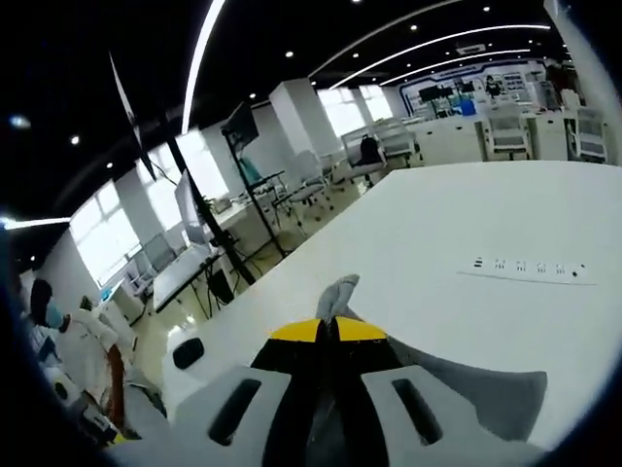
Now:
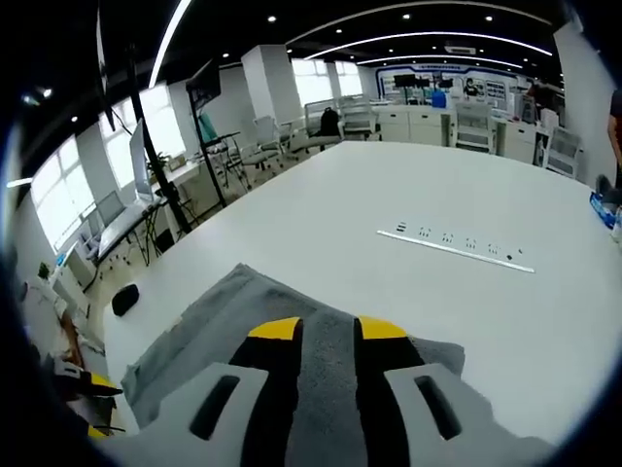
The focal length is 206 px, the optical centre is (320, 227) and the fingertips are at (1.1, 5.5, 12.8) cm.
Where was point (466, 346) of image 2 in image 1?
[548, 371]
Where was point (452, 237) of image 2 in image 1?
[525, 265]
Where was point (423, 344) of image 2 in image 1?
[520, 378]
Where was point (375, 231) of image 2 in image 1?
[454, 270]
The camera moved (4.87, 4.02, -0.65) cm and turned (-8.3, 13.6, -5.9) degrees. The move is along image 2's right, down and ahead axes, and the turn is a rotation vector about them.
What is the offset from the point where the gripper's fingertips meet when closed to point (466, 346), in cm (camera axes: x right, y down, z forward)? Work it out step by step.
Same point in image 1: (548, 371)
Lens distortion: too large to triangulate
Depth ≈ 15.4 cm
Right of the camera ≈ 15.9 cm
Down from the camera ≈ 13.0 cm
Offset = (right, down, depth) − fingertips = (15.9, 13.0, 15.4) − (1.1, 5.5, 12.8) = (14.8, 7.5, 2.6) cm
If I closed now, would that point be between the fingertips? no
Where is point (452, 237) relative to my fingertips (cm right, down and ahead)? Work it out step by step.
Same point in image 1: (525, 265)
Lens distortion: too large to triangulate
Depth ≈ 29.2 cm
Right of the camera ≈ 21.9 cm
Down from the camera ≈ 1.7 cm
Offset = (right, down, depth) − fingertips = (21.9, 1.7, 29.2) − (1.1, 5.5, 12.8) = (20.8, -3.8, 16.4) cm
If I closed now, would that point be between the fingertips? no
